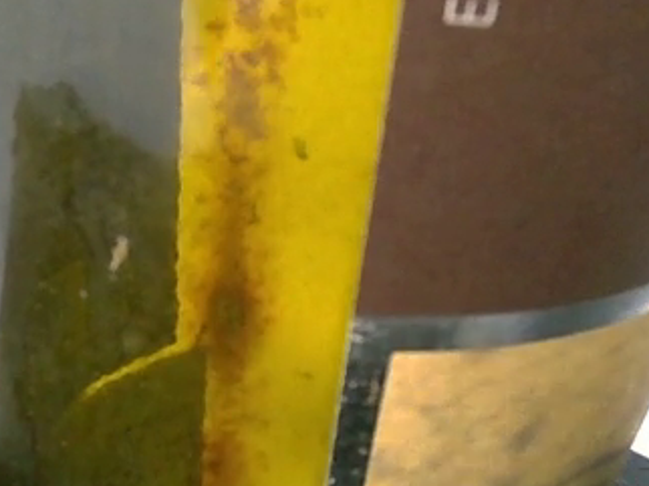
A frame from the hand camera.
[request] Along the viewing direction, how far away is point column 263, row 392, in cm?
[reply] The camera is 5.5 cm from point column 263, row 392.
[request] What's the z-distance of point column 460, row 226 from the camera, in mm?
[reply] I'd estimate 50 mm.
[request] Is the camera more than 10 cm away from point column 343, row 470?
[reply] No
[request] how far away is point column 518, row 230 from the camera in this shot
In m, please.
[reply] Approximately 0.050 m.
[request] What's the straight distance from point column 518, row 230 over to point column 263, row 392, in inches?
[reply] 0.8 in
